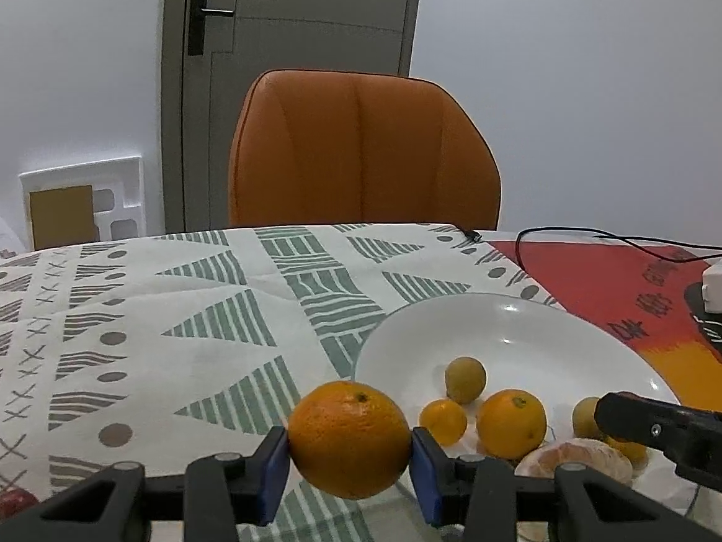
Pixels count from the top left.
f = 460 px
Question: If I crop a thin strip at a time from the left side, which of the large orange located at x=347, y=433 or the small dark red fruit located at x=13, y=500 stays in the picture longer?
Answer: The large orange.

Question: If you widened the canvas to add room next to the small dark red fruit located at x=13, y=500 on the side away from the large orange located at x=347, y=433, which edge would you extend, right or left?
Answer: Left.

Question: To move the plate located at x=536, y=348 closer to the middle of the picture, which way would it have to go, left or right?
Answer: Left.

